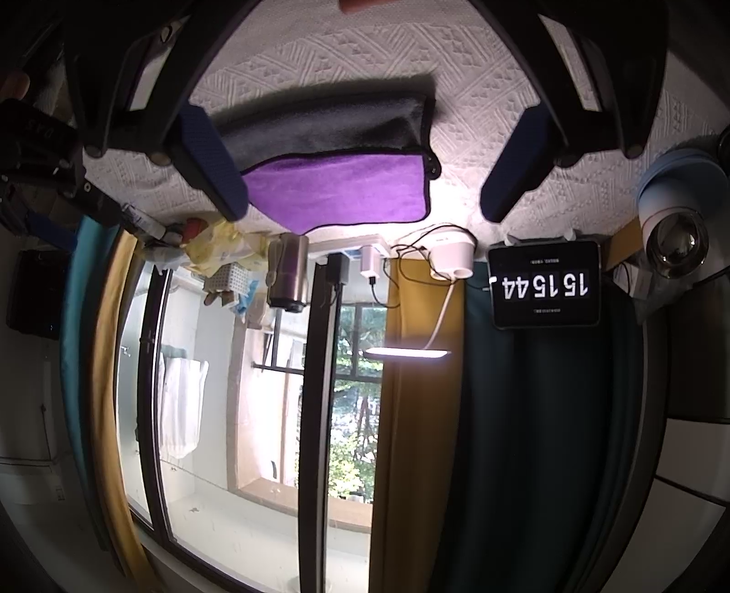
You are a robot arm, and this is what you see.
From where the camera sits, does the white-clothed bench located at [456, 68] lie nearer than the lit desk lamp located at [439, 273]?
yes

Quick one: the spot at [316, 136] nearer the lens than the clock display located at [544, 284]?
yes

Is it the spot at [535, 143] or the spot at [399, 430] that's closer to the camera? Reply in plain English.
Between the spot at [535, 143] and the spot at [399, 430], the one closer to the camera is the spot at [535, 143].

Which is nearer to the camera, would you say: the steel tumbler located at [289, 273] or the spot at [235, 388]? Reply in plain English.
Comparing the steel tumbler located at [289, 273] with the spot at [235, 388], the nearer to the camera is the steel tumbler located at [289, 273].

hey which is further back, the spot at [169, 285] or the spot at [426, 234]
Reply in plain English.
Seen from the camera, of the spot at [169, 285] and the spot at [426, 234] the further one is the spot at [169, 285].

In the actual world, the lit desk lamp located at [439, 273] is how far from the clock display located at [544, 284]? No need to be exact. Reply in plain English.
Measured in 3D, the distance from the lit desk lamp located at [439, 273] to the clock display located at [544, 284] is 9 in.

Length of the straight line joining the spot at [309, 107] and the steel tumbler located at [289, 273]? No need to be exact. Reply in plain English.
The spot at [309, 107] and the steel tumbler located at [289, 273] are 14 in apart.

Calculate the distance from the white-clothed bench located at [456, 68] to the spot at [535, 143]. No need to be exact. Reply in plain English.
The real-world distance between the white-clothed bench located at [456, 68] and the spot at [535, 143] is approximately 8 in.

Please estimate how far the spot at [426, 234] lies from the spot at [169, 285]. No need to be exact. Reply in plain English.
A straight line from the spot at [426, 234] to the spot at [169, 285] would be 45 in long.

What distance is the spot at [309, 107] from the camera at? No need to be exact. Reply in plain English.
From the viewpoint of this photo, the spot at [309, 107] is 9 in away.

